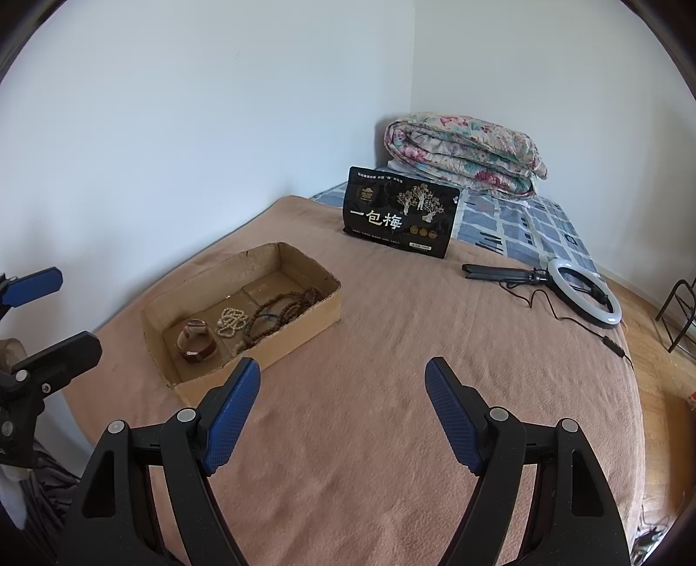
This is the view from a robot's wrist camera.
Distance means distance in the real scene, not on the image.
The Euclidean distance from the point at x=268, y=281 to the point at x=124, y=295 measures 0.31 meters.
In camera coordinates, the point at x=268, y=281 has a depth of 0.45 meters.
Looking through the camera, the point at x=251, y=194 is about 0.62 meters away.
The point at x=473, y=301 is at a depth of 0.43 meters.
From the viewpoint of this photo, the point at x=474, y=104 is 1.12 meters away.
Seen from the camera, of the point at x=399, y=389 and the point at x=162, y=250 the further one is the point at x=162, y=250.
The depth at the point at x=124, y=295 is 0.39 meters.
